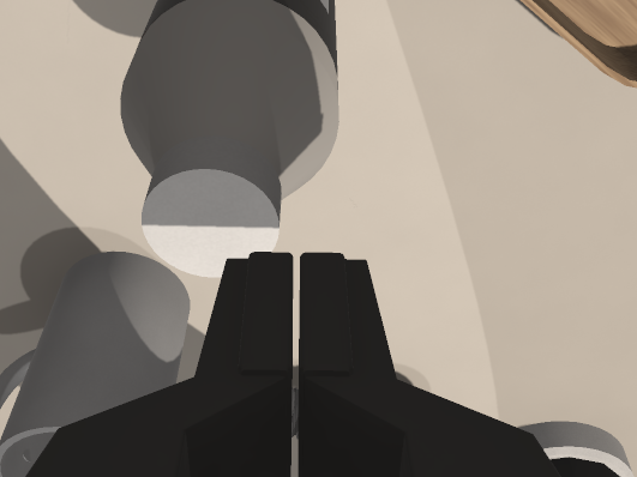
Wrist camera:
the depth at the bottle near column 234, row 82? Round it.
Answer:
approximately 0.18 metres
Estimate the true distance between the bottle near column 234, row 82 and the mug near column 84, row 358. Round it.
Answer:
approximately 0.18 metres
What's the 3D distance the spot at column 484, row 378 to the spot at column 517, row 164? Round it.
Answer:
approximately 0.14 metres
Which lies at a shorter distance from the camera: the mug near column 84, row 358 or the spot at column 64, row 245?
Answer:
the mug near column 84, row 358
